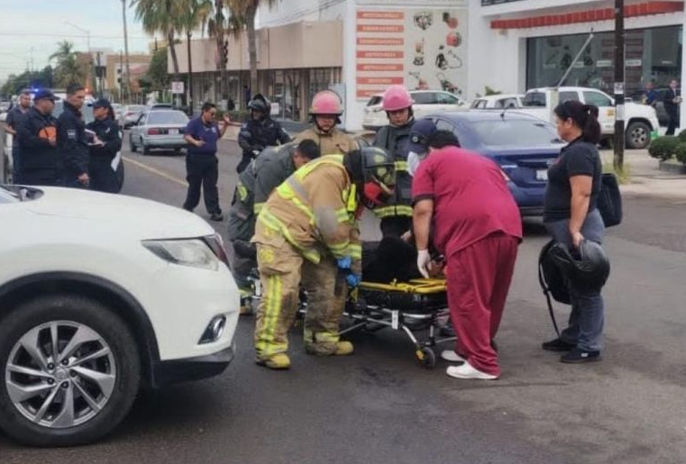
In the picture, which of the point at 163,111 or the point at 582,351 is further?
the point at 163,111

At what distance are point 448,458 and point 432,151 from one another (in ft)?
7.97

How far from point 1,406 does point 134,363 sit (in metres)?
0.69

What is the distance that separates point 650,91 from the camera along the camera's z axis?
108 ft

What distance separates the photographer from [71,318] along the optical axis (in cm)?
545

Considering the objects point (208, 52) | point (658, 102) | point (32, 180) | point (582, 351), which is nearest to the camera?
point (582, 351)

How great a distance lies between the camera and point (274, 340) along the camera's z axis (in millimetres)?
7154

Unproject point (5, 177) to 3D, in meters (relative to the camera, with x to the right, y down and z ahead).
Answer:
(-5.68, -0.93, 18.09)

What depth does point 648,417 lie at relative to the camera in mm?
6149

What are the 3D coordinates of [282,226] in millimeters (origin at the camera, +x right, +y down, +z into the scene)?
(-399, -36, 7091)

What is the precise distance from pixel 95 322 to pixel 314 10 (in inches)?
1902

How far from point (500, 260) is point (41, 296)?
2919 millimetres

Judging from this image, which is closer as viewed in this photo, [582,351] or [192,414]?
[192,414]

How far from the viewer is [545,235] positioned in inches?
551

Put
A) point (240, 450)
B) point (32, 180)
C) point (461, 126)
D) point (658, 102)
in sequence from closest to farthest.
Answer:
point (240, 450) < point (32, 180) < point (461, 126) < point (658, 102)

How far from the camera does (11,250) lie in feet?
17.5

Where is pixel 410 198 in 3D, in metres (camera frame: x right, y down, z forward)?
(0.51, -0.25, 8.07)

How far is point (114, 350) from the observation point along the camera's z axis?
5513 millimetres

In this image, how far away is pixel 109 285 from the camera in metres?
5.46

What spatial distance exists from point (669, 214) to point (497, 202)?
33.5ft

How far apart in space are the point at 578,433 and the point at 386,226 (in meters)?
2.69

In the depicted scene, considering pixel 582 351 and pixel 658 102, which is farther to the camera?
pixel 658 102

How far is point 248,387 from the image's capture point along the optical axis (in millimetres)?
6735
